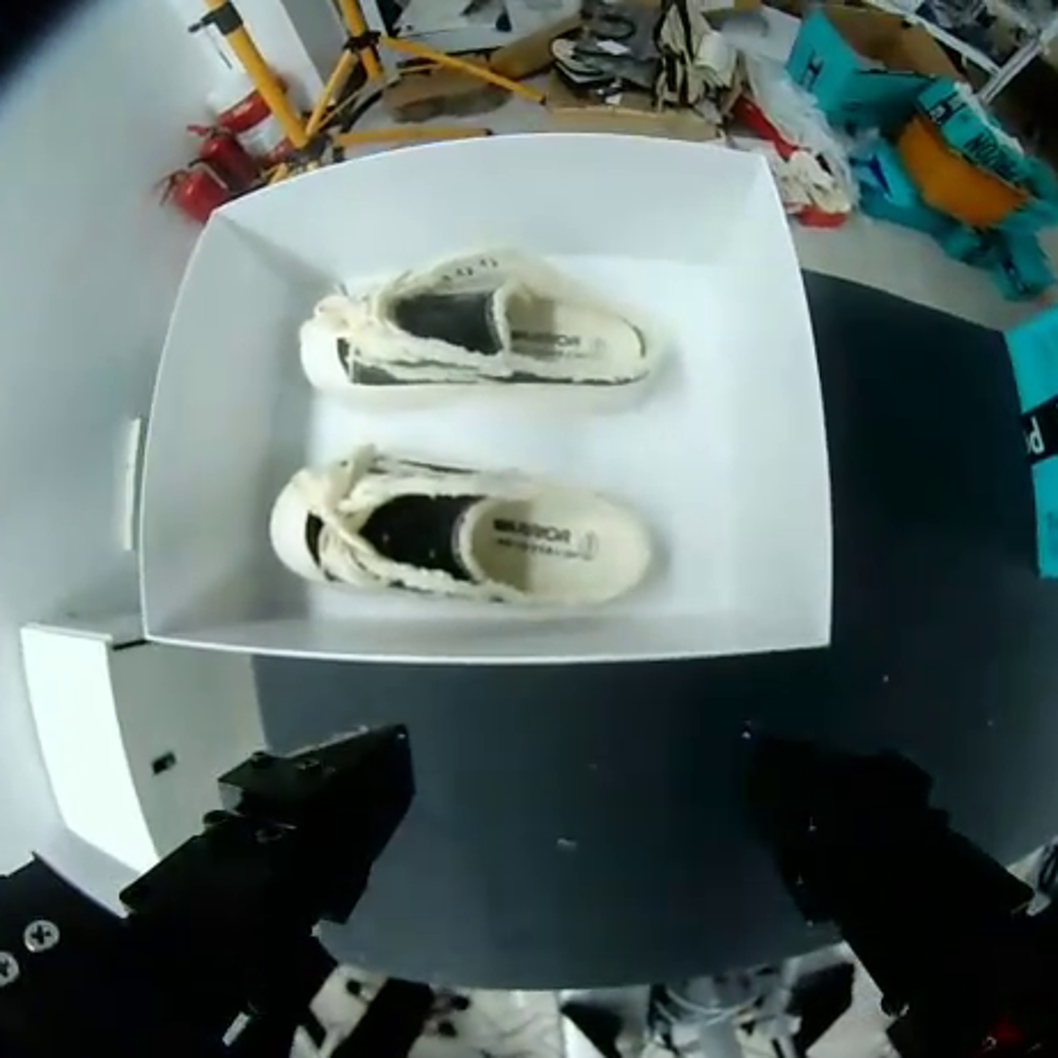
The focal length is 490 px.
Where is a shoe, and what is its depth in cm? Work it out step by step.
Position in the image: (370, 522)
Edges: (451, 596), (471, 471)
Size in the image = √((471 − 451)² + (596 − 471)²) = 127 px
Real size ≈ 7.5 cm
Distance from the camera = focal length × real size ÷ size in the image = 490 × 7.5 ÷ 127 = 28.9 cm
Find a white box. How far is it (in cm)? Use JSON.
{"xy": [673, 228], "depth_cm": 29.1}
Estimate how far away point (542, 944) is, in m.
0.35
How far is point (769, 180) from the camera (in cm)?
20.5
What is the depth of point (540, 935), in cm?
34.8
